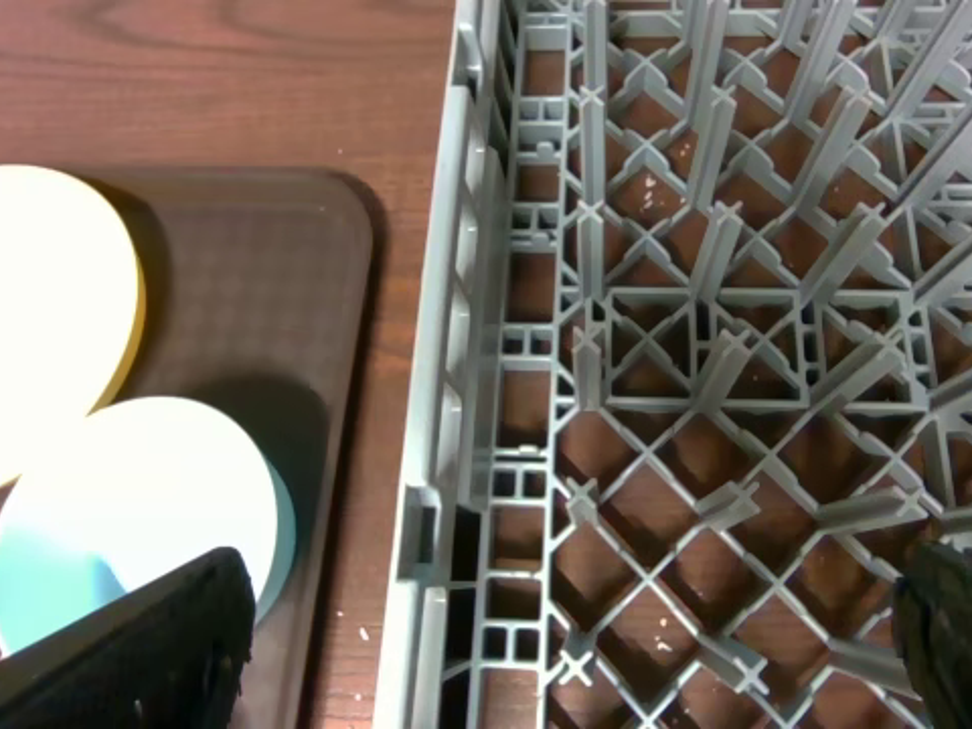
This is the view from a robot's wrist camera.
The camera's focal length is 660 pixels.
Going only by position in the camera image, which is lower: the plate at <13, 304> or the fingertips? the fingertips
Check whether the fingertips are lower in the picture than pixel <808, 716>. no
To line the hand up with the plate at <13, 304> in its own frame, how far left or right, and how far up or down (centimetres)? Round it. left: 30 and down: 5
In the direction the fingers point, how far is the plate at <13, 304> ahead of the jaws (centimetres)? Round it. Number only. 26
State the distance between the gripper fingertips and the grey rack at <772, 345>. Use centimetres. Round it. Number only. 23
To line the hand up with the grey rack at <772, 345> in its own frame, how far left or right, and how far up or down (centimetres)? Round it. right: 9 and down: 5
